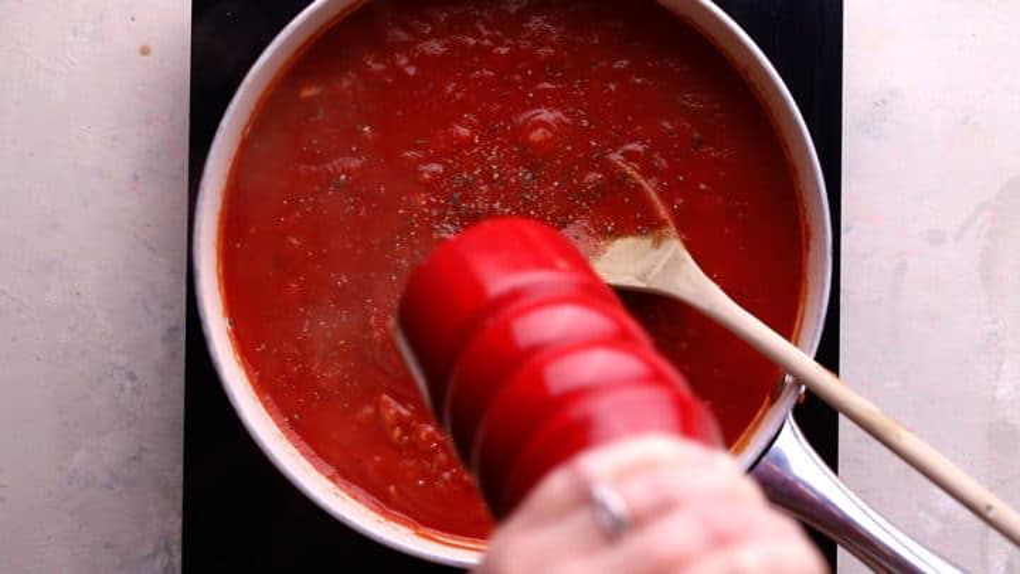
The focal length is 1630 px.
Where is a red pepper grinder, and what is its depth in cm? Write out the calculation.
Pixel: (534, 357)
Edges: (415, 269), (718, 445)
Size in pixels = √((718 - 415)² + (445 - 269)²) = 350 px
Physical size ≈ 10.5 cm
Distance from the camera = focal length · physical size / size in pixels = 1630 · 10.5 / 350 = 48.9 cm
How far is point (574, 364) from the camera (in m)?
0.475
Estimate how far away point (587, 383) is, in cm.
47.0
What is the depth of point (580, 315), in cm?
48.9
